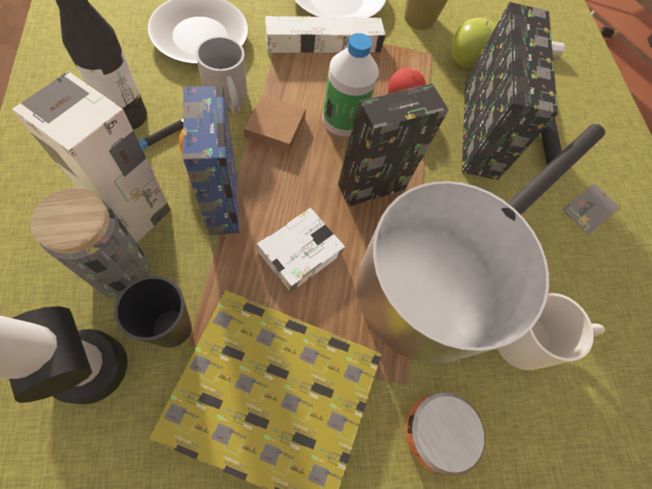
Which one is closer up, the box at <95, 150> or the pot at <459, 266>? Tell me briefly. Should be the box.
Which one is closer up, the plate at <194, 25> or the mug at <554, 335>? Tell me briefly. Should be the mug.
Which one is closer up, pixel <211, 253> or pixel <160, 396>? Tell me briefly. Should be pixel <160, 396>.
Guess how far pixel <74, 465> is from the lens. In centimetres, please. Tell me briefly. Around 43.5 cm.
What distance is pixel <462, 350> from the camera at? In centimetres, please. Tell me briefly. Close to 41.6 cm.
